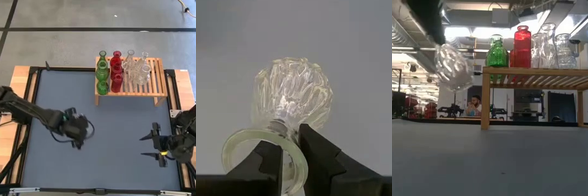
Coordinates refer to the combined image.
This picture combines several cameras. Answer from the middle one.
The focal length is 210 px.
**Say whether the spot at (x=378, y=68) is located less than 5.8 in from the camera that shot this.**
No.

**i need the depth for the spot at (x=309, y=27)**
About 10.7 in.

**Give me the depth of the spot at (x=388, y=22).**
About 10.6 in.

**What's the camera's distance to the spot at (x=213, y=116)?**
About 10.4 in.

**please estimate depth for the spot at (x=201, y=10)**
About 11.1 in.

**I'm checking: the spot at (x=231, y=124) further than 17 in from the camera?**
No.

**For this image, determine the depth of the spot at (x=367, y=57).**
About 10.4 in.

